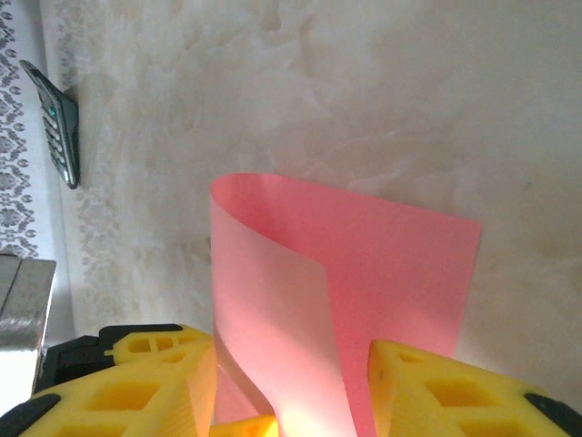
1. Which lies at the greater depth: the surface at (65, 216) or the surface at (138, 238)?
I think the surface at (65, 216).
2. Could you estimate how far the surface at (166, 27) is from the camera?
22.1 centimetres from the camera.
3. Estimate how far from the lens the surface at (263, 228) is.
The surface at (263, 228) sits about 15.5 centimetres away.
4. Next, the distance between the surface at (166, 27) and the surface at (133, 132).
approx 9.5 centimetres
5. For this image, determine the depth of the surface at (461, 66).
9.2 centimetres from the camera.
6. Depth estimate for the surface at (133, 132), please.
I'd estimate 28.6 centimetres.
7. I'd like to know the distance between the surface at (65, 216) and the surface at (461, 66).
About 63.2 centimetres.
